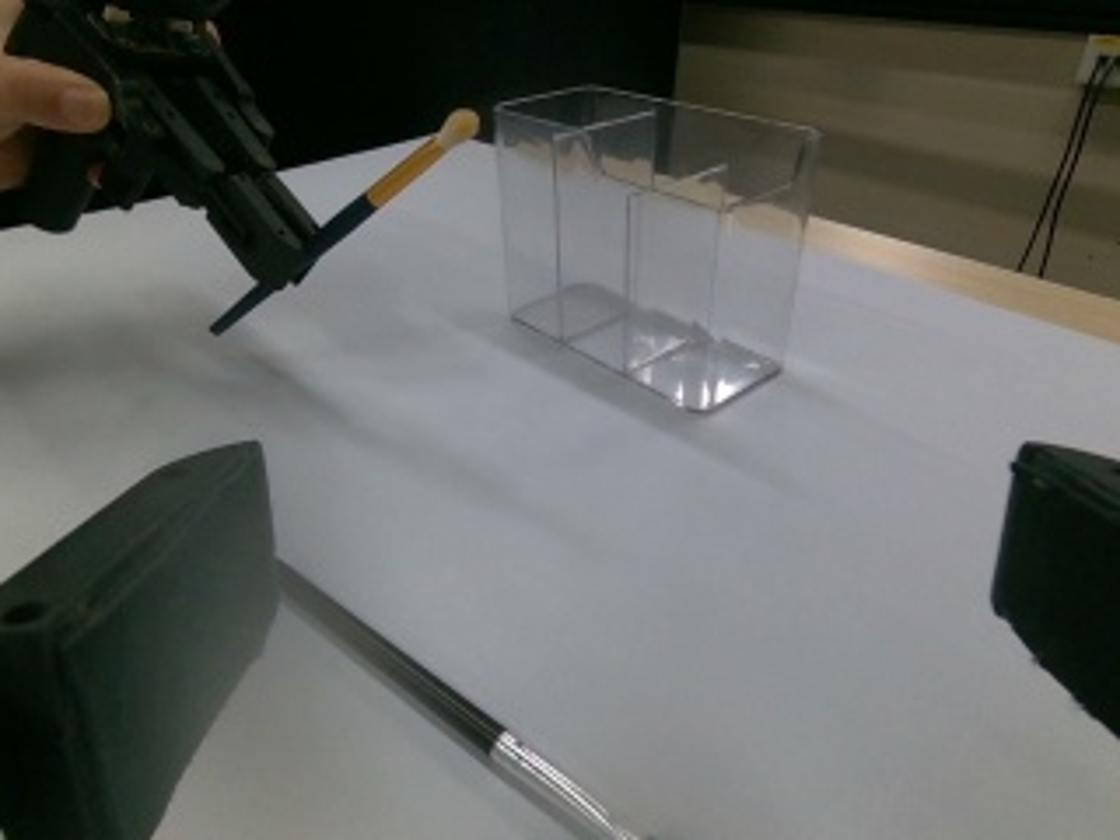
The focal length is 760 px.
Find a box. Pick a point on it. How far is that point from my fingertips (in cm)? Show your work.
Where the fingertips would meet: at (622, 463), depth: about 11.2 cm
Box: at (659, 239), depth: about 27.6 cm
Forward = object depth - fingertip depth = 27.6 - 11.2 = 16.4 cm
Right of the fingertips: about 2.7 cm
Down from the fingertips: about -7.1 cm
Distance = sqrt(forward^2 + right^2 + down^2) = sqrt(16.4^2 + 2.7^2 + (-7.1)^2) = 18.1 cm
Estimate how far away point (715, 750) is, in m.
0.181
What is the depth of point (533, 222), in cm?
33.1
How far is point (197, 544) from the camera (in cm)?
6.6
